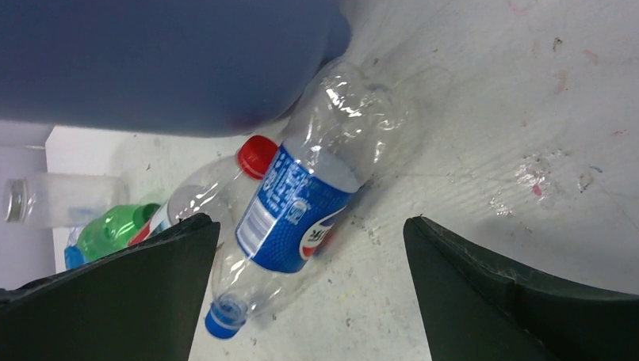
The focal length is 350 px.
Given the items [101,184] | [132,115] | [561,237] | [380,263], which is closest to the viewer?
[561,237]

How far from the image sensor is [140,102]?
18.2cm

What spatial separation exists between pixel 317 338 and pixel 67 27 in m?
0.242

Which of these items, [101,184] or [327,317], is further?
[101,184]

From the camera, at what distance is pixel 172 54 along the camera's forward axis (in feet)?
0.546

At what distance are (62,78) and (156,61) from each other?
0.040 m

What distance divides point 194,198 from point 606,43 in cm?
27.9

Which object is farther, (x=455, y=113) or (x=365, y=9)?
(x=365, y=9)

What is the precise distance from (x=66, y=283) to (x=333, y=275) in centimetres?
20.0

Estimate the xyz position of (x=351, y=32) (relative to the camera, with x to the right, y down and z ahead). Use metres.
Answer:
(0.024, -0.110, 0.254)

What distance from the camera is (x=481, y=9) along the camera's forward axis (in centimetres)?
19.7

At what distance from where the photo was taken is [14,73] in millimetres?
137

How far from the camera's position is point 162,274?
9.7 centimetres

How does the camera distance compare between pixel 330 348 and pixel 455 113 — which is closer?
pixel 455 113

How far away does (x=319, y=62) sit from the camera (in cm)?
24.0

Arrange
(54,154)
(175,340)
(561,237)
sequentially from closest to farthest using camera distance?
(175,340), (561,237), (54,154)

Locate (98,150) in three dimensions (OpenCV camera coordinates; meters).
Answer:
(-0.374, -0.052, 0.574)

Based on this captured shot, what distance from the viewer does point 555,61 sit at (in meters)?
0.173

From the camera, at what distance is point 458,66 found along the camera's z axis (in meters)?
0.204

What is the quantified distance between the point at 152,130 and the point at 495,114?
0.207 metres

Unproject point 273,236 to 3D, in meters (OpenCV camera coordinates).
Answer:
(-0.030, 0.036, 0.221)

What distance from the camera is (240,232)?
0.777 feet

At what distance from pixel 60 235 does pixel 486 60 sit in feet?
2.673
